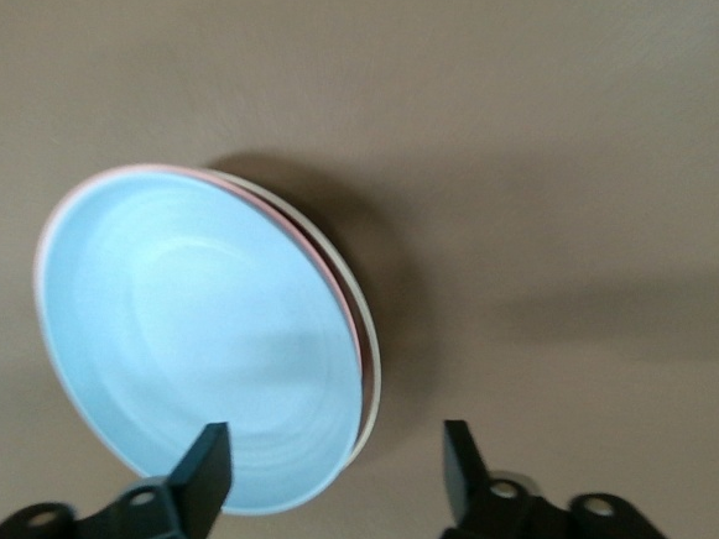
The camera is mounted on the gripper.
How far is the blue plate at x=192, y=338 away from the spot at x=333, y=215?
10.9 centimeters
Tell me the distance from the viewpoint to the spot at x=333, y=215.
24.0 centimeters
Now determine: the spot at x=584, y=171 or the spot at x=432, y=437, which is farther from the camera?
the spot at x=432, y=437
Which of these is closer to the viewer: the spot at x=342, y=21 or the blue plate at x=192, y=338?
the spot at x=342, y=21
How far is the spot at x=243, y=524 from where the picture was taken?
33.6 centimeters
